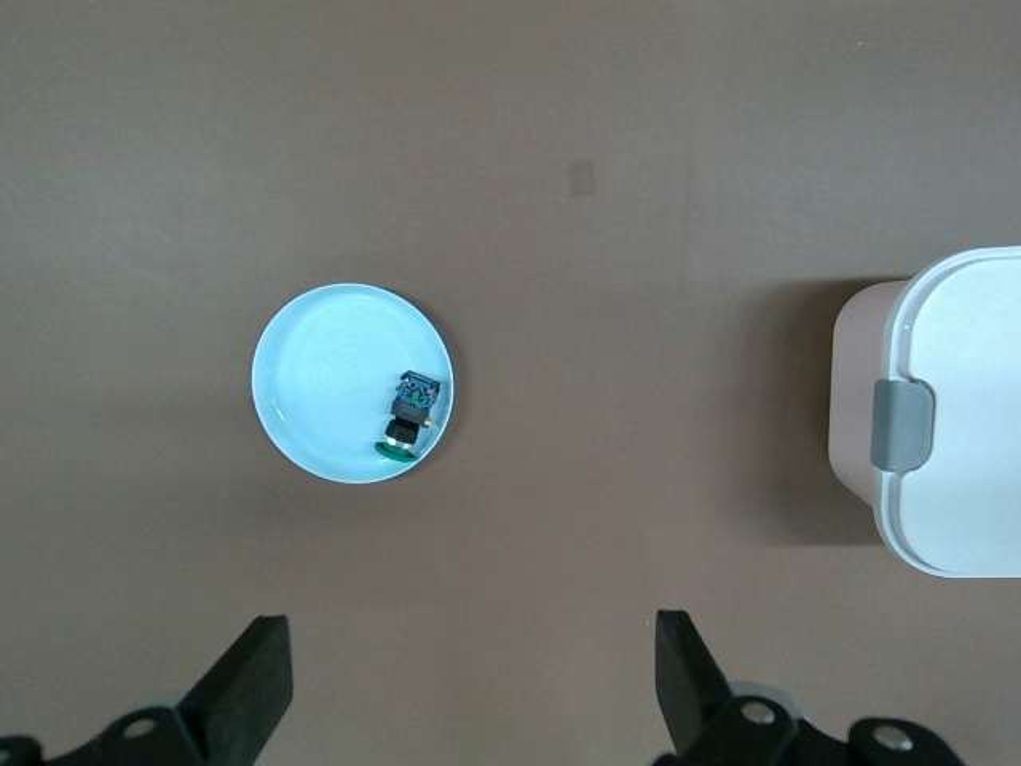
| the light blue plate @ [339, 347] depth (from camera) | 56.9 cm |
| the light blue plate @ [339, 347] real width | 18.4 cm |
